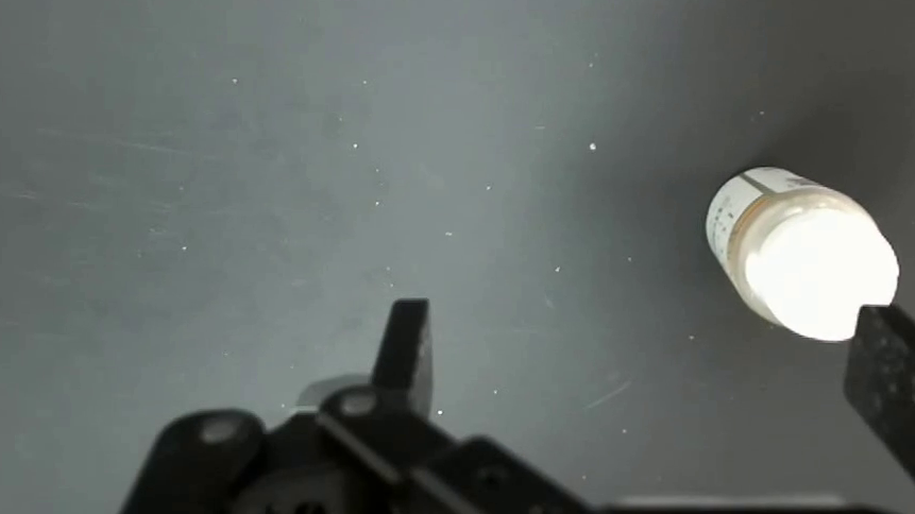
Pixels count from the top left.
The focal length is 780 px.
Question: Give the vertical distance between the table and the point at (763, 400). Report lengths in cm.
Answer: 0.0 centimeters

